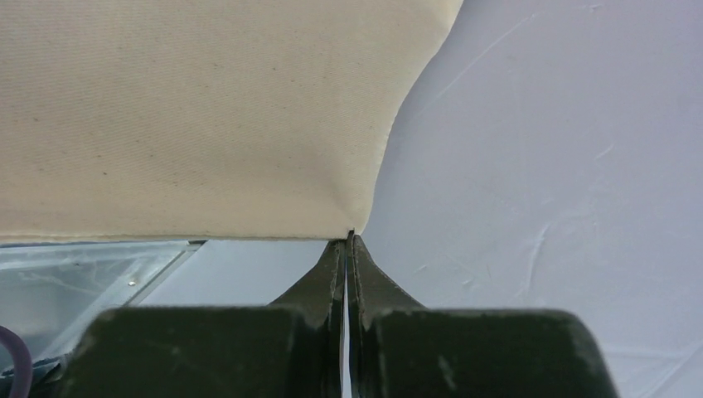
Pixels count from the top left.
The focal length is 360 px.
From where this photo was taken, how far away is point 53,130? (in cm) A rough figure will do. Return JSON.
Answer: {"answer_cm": 13}
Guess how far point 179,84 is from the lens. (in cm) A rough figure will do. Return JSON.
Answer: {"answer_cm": 14}
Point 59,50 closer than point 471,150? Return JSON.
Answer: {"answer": true}
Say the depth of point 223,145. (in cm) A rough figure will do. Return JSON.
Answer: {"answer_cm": 15}
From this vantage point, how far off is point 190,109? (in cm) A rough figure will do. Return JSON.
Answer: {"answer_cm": 15}
